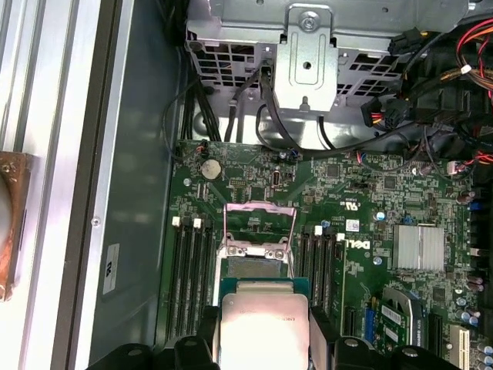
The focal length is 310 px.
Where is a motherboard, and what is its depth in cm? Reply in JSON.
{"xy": [377, 238], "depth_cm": 30.0}
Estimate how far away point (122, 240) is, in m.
0.21
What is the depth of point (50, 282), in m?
0.32
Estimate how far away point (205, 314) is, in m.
0.14
